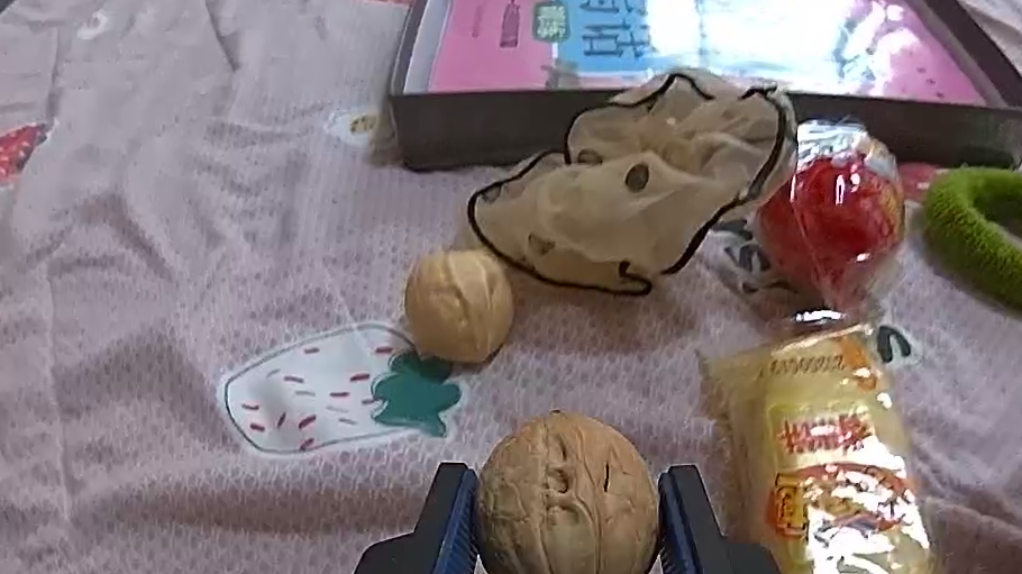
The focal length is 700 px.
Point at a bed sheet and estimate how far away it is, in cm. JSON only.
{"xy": [133, 125], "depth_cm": 29.4}
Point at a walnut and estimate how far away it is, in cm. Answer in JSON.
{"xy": [569, 506], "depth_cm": 10.5}
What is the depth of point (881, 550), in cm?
14.0
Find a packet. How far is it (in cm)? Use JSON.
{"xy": [812, 419], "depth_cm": 16.2}
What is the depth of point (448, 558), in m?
0.10
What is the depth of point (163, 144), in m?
0.28
